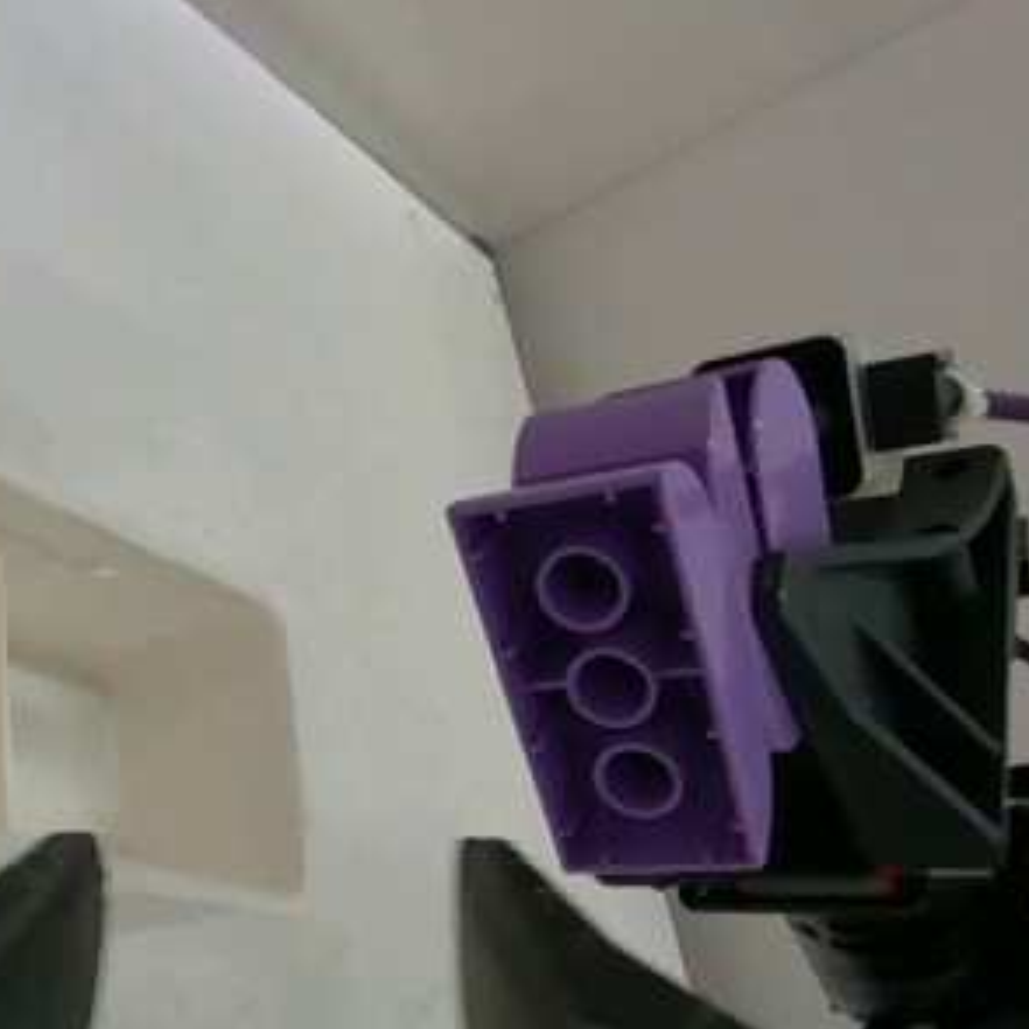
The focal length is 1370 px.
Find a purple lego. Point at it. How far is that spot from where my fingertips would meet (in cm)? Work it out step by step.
Where the fingertips would meet: at (297, 865), depth ≈ 14.9 cm
Purple lego: at (610, 572), depth ≈ 19.7 cm
Forward = object depth - fingertip depth = 19.7 - 14.9 = 4.8 cm
Right of the fingertips ≈ 4.3 cm
Down from the fingertips ≈ -3.7 cm
Total distance = sqrt(forward^2 + right^2 + down^2) = sqrt(4.8^2 + 4.3^2 + (-3.7)^2) = 7.4 cm
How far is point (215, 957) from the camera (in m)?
0.423
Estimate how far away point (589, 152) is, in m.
0.851
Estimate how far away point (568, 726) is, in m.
0.209
